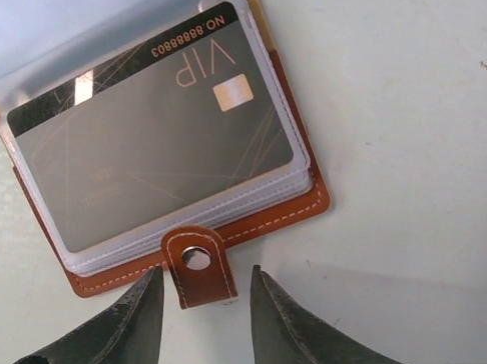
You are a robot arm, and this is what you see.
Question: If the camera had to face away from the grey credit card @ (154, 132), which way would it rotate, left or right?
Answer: Right

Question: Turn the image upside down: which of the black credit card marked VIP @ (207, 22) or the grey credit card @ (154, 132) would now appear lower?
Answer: The black credit card marked VIP

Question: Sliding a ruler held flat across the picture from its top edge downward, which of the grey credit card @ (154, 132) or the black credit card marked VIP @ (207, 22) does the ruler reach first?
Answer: The black credit card marked VIP

